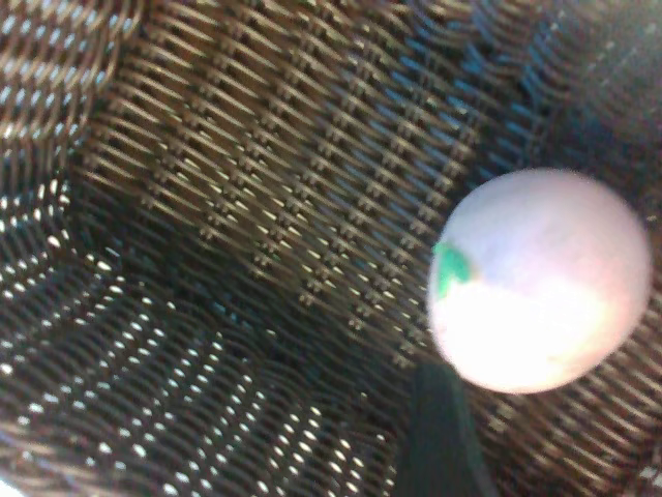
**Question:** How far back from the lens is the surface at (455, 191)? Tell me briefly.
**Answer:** Roughly 223 millimetres.

